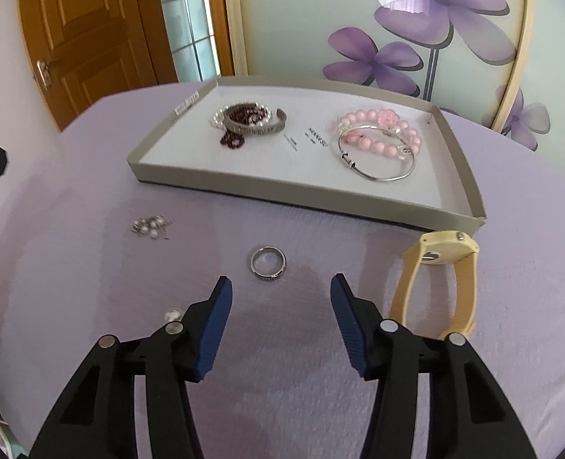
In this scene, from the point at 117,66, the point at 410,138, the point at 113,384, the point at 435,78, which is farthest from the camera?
the point at 117,66

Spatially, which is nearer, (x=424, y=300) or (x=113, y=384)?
(x=113, y=384)

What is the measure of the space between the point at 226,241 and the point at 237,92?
0.755 ft

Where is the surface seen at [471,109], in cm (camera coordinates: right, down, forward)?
(56.8, -35.1, 48.3)

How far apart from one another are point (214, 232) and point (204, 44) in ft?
8.540

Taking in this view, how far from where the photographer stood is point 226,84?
28.2 centimetres

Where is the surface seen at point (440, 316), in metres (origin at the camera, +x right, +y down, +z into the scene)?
(0.099, 0.055, 0.119)

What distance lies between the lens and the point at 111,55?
0.836m

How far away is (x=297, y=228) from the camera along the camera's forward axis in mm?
162

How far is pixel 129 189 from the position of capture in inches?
7.65

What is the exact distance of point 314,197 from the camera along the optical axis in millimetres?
155

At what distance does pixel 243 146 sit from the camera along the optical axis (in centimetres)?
21.6

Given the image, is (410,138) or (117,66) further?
(117,66)

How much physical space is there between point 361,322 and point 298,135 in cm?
19.1

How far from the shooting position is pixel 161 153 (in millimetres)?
213

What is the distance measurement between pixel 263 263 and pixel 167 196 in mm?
105

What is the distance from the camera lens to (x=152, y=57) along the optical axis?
1.152m
